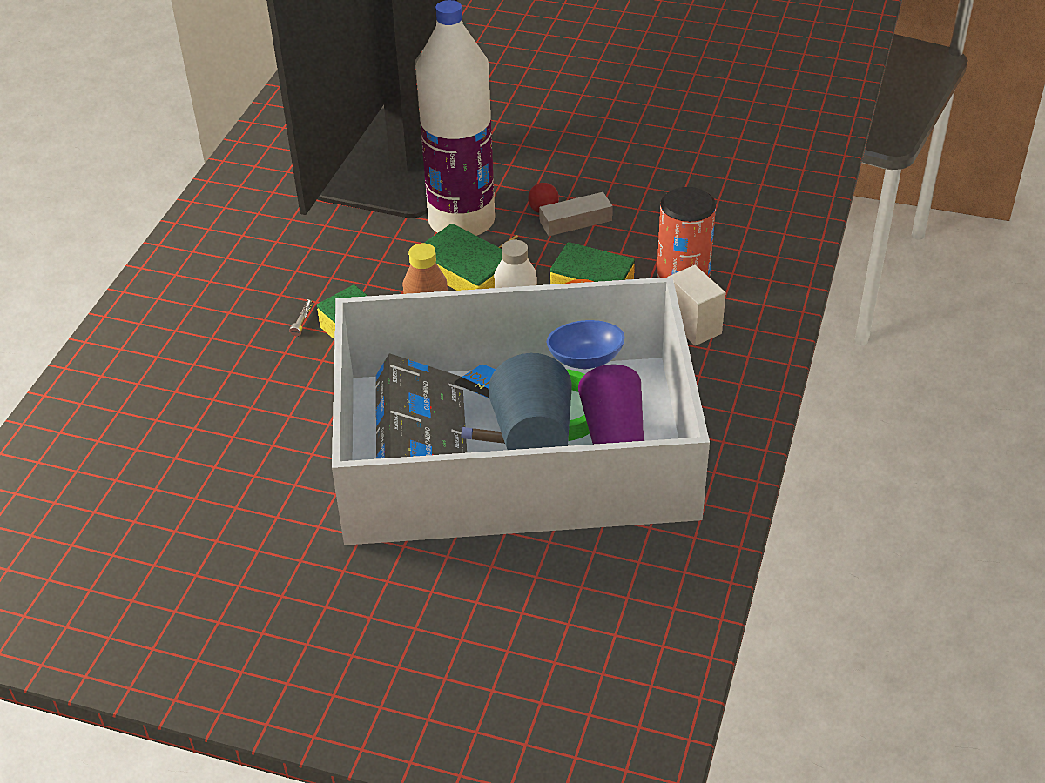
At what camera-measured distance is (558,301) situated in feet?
5.57

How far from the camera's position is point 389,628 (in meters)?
1.50

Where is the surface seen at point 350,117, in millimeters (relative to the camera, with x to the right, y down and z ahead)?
(-215, -343, 1873)

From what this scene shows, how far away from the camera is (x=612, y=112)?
7.040ft

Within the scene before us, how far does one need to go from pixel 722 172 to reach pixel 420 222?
16.45 inches

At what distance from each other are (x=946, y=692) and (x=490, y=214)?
44.66 inches

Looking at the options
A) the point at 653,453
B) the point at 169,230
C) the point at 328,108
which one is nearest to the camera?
the point at 653,453

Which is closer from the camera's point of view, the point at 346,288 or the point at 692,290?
the point at 692,290

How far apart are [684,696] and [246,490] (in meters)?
0.53

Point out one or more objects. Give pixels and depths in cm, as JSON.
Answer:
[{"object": "box", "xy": [699, 304], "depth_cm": 174.5}]

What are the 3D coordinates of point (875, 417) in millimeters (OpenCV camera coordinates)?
(680, 49, 2888)

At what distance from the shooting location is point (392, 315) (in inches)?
66.74

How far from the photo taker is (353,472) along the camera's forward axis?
1.50m

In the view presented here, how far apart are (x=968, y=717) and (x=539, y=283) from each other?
42.90 inches

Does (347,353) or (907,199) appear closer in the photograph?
(347,353)

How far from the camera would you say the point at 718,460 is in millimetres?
1656

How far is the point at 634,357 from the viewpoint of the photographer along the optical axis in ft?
5.80

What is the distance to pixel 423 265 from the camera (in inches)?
66.31
